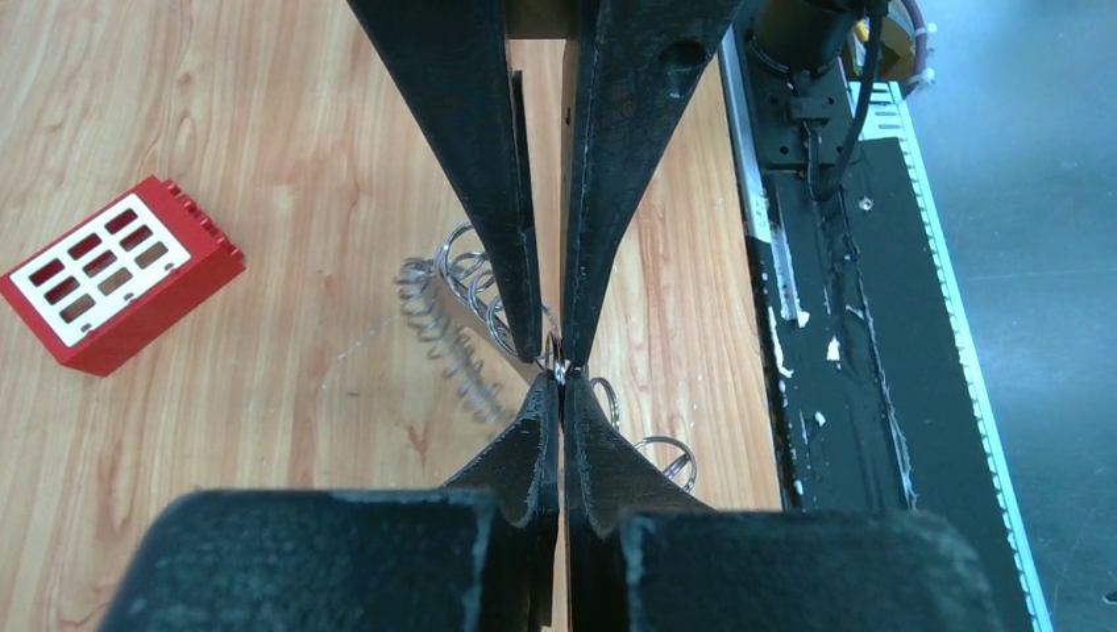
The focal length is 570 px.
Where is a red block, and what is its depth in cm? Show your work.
Pixel: (133, 269)
Opposite edges: (81, 222), (164, 329)
Apparent span = sqrt((164 - 81)**2 + (329 - 222)**2) = 135 px
Physical span ~ 7.1 cm
Distance = focal length * physical span / apparent span = 570 * 7.1 / 135 = 30.0 cm
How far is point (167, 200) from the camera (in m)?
0.316
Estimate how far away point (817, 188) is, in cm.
37.6
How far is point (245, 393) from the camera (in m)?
0.318
